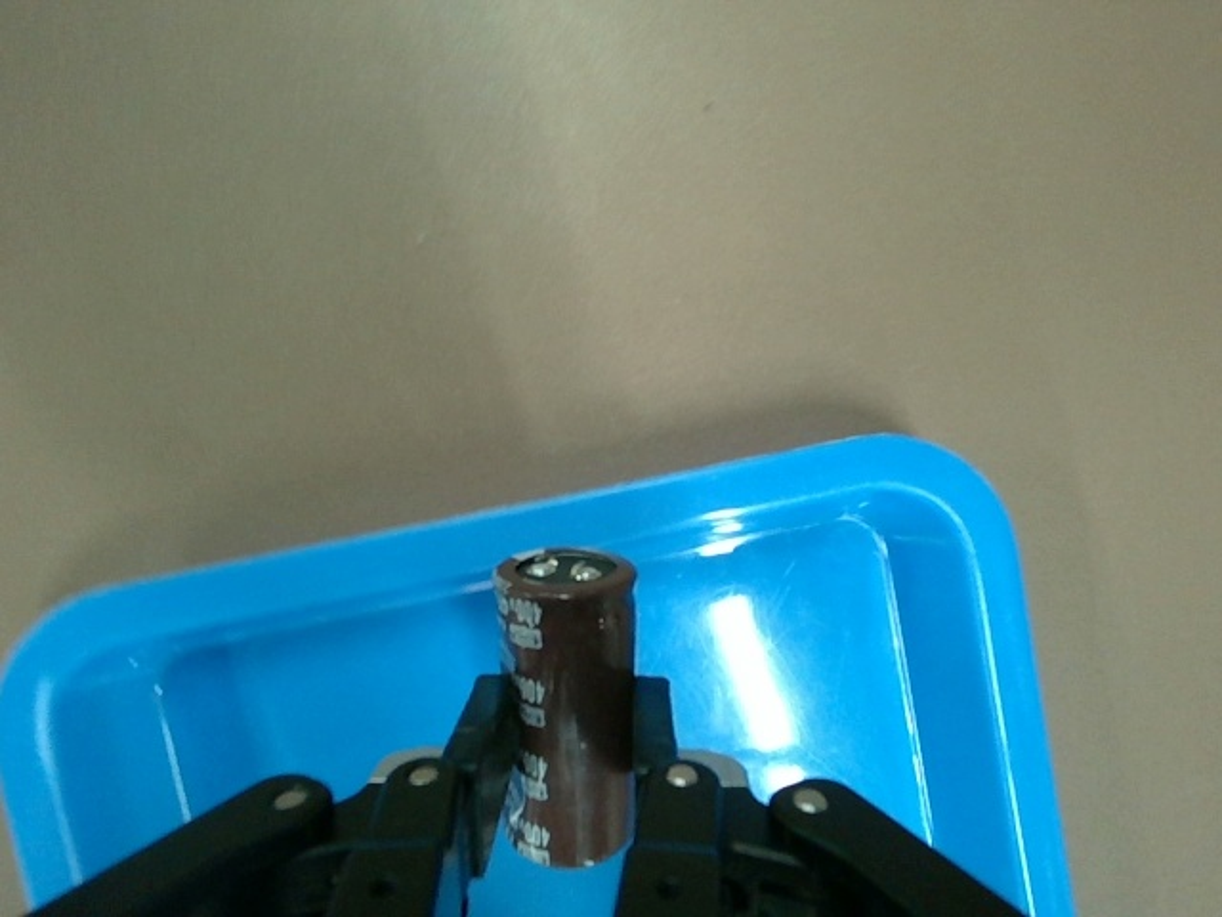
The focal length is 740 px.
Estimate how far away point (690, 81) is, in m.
0.210
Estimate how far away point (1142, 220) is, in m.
0.220
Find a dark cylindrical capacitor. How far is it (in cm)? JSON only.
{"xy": [566, 610], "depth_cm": 14.0}
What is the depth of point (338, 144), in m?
0.206
